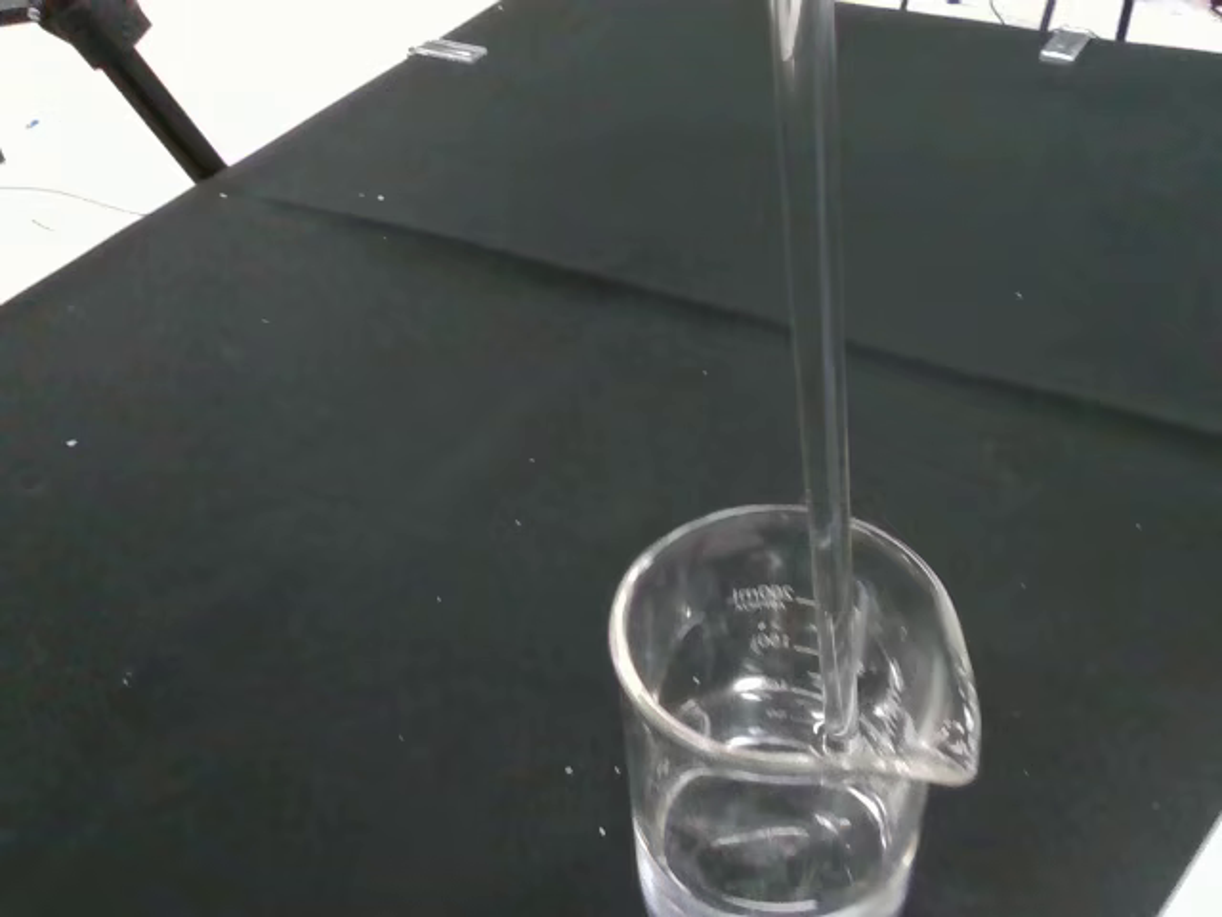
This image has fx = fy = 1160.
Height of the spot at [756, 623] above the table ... 2.5 inches
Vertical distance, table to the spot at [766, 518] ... 3.7 inches
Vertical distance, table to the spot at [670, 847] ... 1.7 inches
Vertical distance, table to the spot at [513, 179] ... 0.0 inches
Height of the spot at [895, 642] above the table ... 3.0 inches
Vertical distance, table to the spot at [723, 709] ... 1.5 inches
